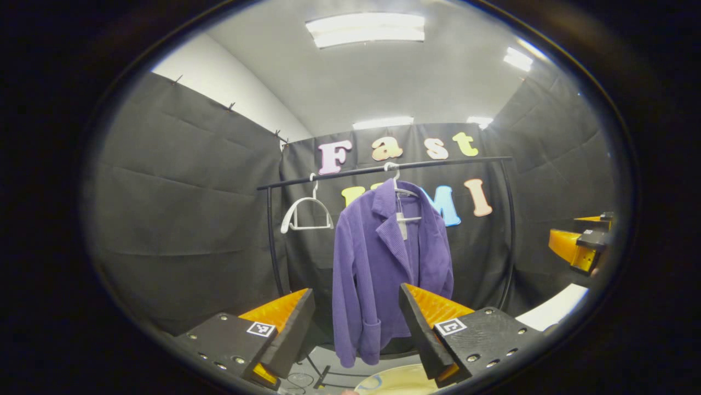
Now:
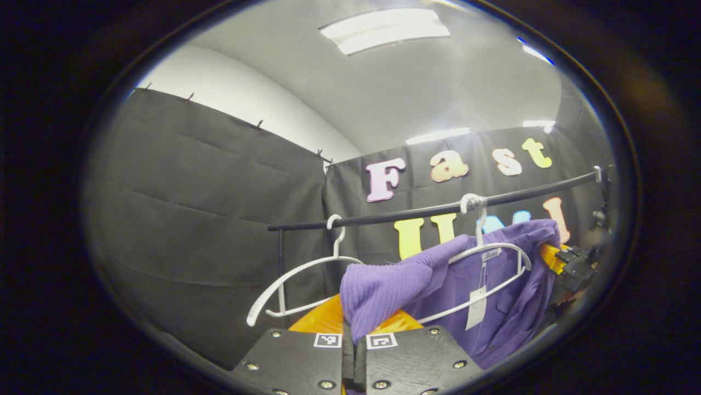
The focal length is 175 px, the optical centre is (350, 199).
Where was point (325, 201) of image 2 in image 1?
[282, 174]
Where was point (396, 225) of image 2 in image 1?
[343, 192]
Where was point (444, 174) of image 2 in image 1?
[382, 154]
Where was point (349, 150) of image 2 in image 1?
[301, 132]
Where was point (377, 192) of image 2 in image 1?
[327, 167]
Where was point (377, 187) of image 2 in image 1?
[327, 163]
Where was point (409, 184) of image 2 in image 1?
[354, 161]
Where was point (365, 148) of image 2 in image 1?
[316, 132]
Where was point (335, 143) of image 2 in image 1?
[291, 126]
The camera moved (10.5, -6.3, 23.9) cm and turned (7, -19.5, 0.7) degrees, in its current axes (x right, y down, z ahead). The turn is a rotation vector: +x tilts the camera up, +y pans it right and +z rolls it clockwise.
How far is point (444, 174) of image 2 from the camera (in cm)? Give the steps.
Same point in image 1: (382, 154)
Lens distortion: too large to triangulate
Depth by eye ≈ 93.2 cm
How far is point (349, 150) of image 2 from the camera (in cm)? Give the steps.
Same point in image 1: (301, 132)
Lens distortion: too large to triangulate
Depth by eye ≈ 264.9 cm
